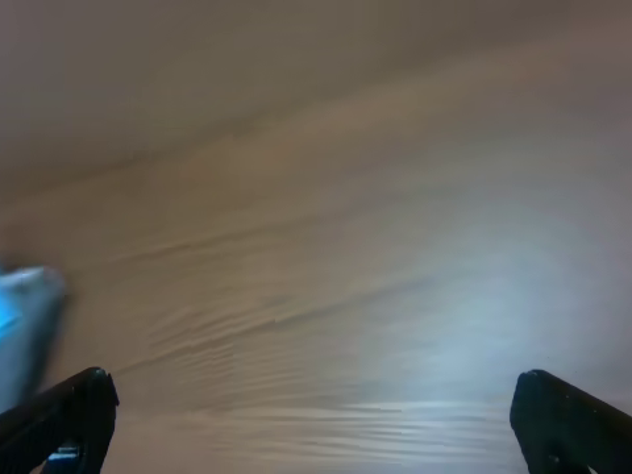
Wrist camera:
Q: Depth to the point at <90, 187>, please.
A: 705 millimetres
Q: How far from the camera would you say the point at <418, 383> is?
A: 414 millimetres
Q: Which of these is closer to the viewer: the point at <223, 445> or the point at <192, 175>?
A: The point at <223, 445>
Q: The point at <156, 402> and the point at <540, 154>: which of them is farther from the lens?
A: The point at <156, 402>
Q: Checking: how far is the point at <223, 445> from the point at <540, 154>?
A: 460 millimetres
